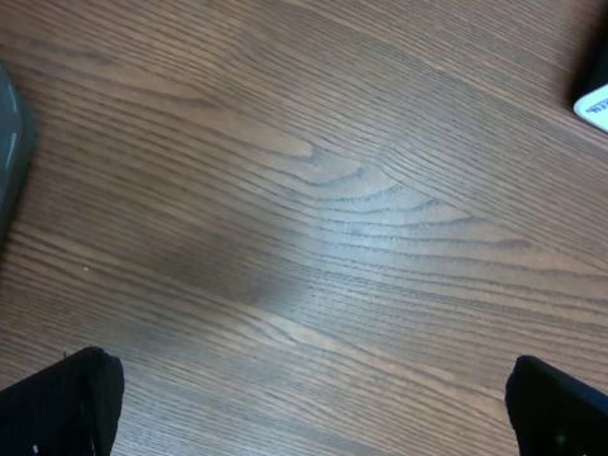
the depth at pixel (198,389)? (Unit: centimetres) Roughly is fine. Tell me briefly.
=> The estimated depth of pixel (198,389) from the camera is 29 cm.
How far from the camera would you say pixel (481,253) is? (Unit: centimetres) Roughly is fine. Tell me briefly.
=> Seen from the camera, pixel (481,253) lies at a depth of 31 cm.
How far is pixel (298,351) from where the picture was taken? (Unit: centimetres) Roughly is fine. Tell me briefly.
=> In camera coordinates, pixel (298,351) has a depth of 30 cm.
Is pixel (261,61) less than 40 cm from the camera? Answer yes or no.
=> yes
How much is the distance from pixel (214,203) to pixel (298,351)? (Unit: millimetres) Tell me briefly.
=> The actual distance between pixel (214,203) and pixel (298,351) is close to 122 mm.
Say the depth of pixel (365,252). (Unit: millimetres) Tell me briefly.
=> In this image, the depth of pixel (365,252) is roughly 301 mm.
